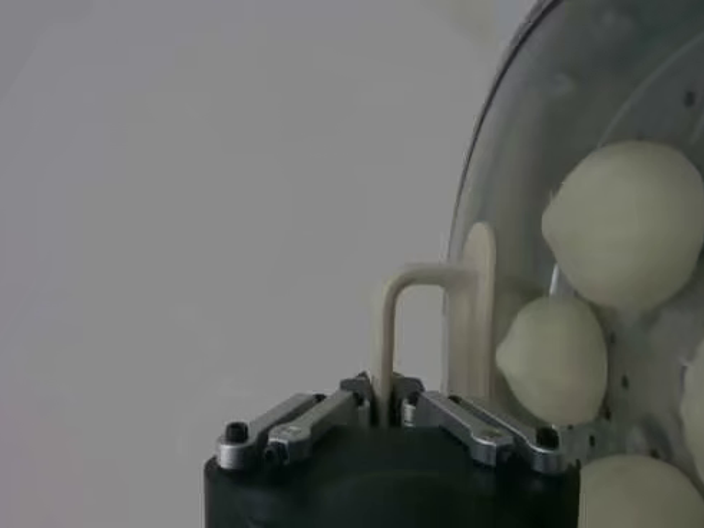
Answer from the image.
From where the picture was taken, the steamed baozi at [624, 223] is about 7 in away.
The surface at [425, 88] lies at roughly 21 in from the camera.
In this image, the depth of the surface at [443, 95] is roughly 21 in.
